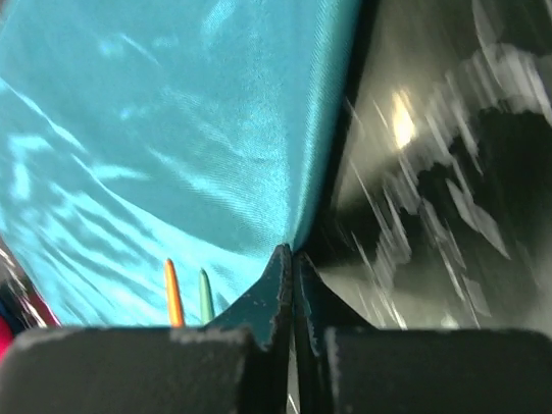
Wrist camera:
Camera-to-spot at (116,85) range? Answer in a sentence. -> The camera is separated from the spot at (116,85) by 6.5 in.
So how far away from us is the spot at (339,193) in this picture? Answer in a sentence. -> Looking through the camera, the spot at (339,193) is about 5.0 in away.
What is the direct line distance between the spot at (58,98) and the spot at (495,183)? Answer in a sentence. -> From the spot at (58,98) to the spot at (495,183) it is 7.7 in.
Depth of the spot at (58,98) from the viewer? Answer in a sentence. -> In camera coordinates, the spot at (58,98) has a depth of 7.8 in.
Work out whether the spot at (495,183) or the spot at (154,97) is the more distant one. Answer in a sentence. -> Of the spot at (495,183) and the spot at (154,97), the more remote from the camera is the spot at (154,97).
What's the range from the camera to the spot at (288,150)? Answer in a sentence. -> In this image, the depth of the spot at (288,150) is roughly 5.0 in.
